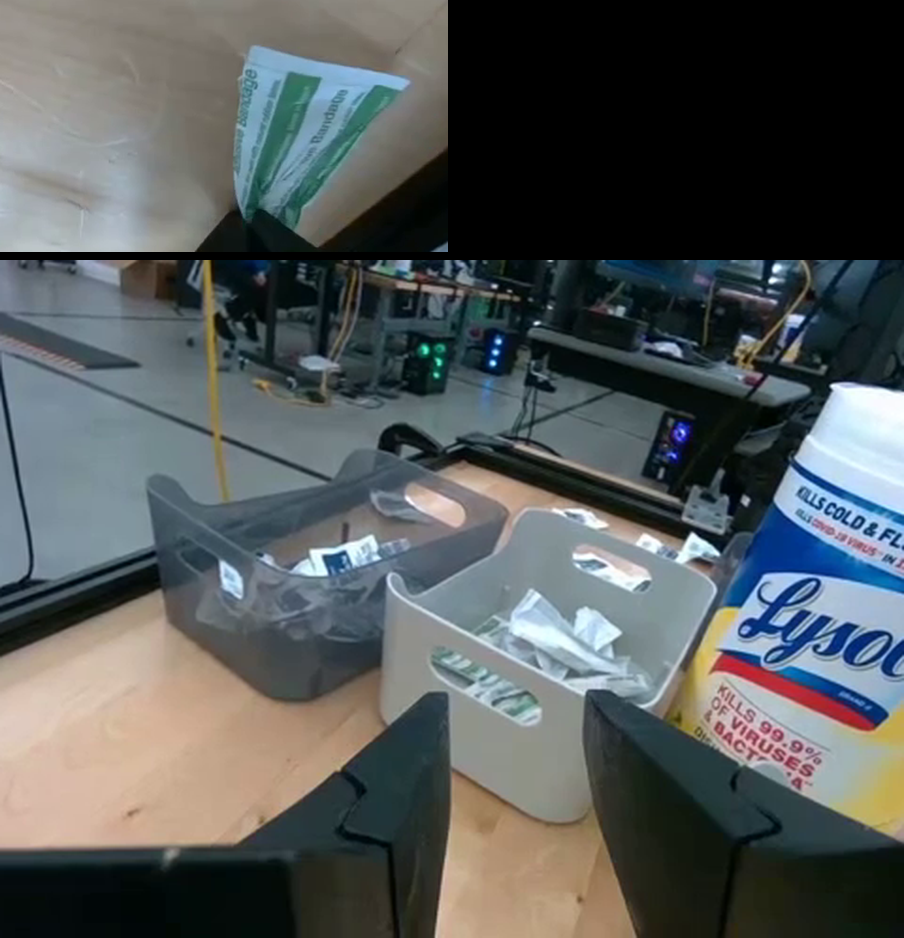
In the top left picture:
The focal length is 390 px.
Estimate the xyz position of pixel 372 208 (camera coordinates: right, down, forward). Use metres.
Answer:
(0.042, 0.023, 0.108)

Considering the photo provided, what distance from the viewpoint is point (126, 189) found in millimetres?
89

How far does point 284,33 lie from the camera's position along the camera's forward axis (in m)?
0.069

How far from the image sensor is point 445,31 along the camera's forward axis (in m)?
0.073

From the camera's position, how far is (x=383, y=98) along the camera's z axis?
0.082 metres

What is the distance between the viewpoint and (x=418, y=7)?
69 mm

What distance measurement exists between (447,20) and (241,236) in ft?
0.188

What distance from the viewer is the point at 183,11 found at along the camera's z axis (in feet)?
0.209

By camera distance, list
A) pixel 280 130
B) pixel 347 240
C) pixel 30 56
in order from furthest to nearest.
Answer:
pixel 347 240
pixel 280 130
pixel 30 56

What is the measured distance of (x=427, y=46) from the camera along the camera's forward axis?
0.074 metres

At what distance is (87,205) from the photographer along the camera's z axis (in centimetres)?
9.1

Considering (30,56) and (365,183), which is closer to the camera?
(30,56)

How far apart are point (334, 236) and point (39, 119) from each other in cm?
8.7

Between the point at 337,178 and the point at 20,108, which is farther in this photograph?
the point at 337,178

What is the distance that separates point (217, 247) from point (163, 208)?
24mm

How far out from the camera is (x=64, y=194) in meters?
0.087

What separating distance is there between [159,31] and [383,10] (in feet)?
0.125

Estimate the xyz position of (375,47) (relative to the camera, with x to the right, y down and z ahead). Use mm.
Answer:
(28, -14, 73)

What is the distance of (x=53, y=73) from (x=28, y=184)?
3.1cm

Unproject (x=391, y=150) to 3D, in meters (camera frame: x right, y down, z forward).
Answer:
(0.040, 0.006, 0.093)

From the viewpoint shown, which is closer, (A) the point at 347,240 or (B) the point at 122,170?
(B) the point at 122,170

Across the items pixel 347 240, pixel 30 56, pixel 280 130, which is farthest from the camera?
pixel 347 240

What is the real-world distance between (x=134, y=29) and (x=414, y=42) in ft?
0.165
